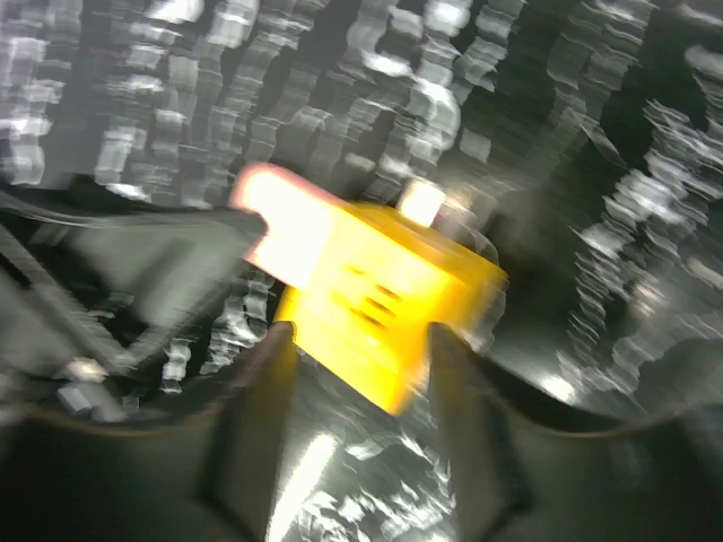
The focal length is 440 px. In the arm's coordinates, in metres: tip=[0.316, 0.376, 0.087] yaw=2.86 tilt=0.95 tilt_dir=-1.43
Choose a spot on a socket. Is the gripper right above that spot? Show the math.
Socket: at (384, 296)
Going straight down, the gripper lands at: (371, 330)
Offset right in the image ~ 0.005 m
Offset up in the image ~ 0.012 m
Image right, in the arm's axes = (cos(yaw), sin(yaw)) = (cos(2.86), sin(2.86)) = (-0.961, 0.278)
Image up, in the arm's axes = (-sin(yaw), cos(yaw)) = (-0.278, -0.961)
Move = offset right * image right + offset up * image up = 0.005 * (-0.961, 0.278) + 0.012 * (-0.278, -0.961) = (-0.008, -0.010) m
New position = tip + move = (0.316, 0.376) + (-0.008, -0.010) = (0.308, 0.366) m
Distance to move = sqrt((-0.008)**2 + (-0.010)**2) = 0.013 m
Lined up (within 0.02 m)? 0.013 < 0.02, so yes
